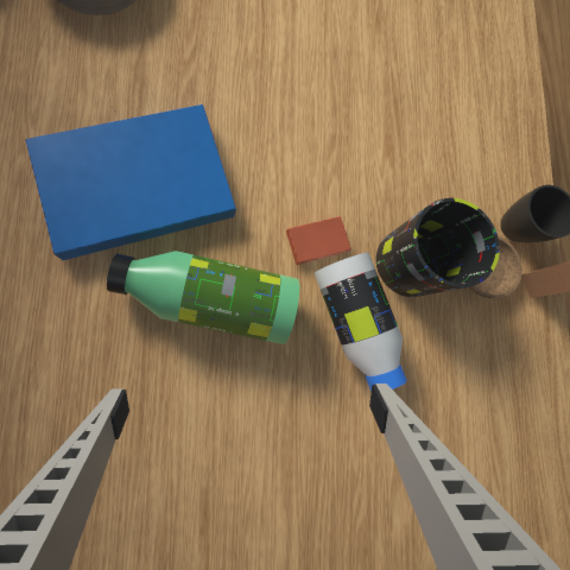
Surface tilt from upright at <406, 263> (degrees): 2
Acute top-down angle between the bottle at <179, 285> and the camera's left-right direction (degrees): 11
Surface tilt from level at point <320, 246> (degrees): 0
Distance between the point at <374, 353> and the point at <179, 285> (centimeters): 16
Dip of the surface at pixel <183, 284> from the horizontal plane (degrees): 3
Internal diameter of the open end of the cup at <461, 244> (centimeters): 6
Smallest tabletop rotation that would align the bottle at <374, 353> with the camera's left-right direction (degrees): 69
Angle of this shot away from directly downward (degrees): 16
